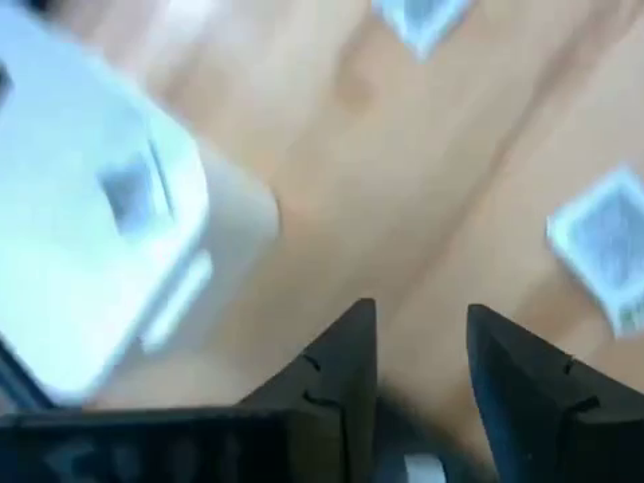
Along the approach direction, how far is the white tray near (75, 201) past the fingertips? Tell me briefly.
The white tray near (75, 201) is 197 mm ahead.
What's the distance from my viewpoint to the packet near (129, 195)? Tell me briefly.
Around 290 mm.
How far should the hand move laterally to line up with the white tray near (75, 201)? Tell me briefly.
From here, 229 mm left.
